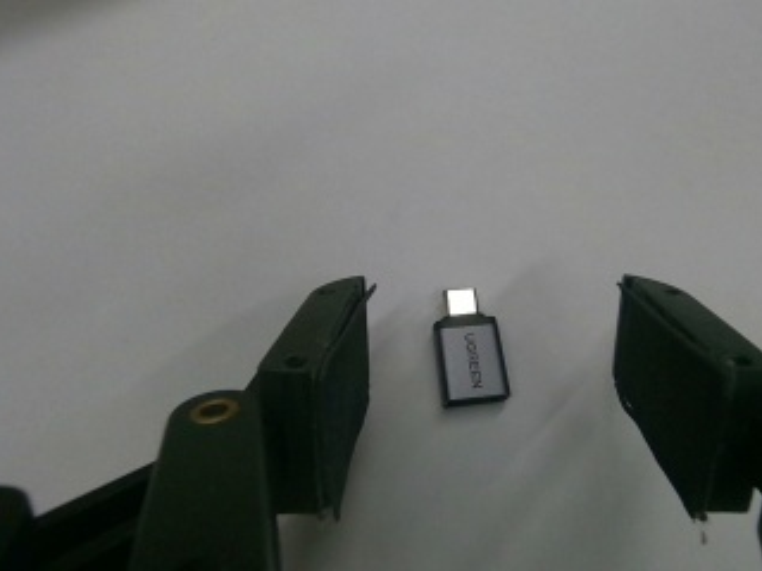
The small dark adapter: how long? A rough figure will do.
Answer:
27 mm.
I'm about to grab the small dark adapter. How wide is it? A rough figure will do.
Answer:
14 mm.
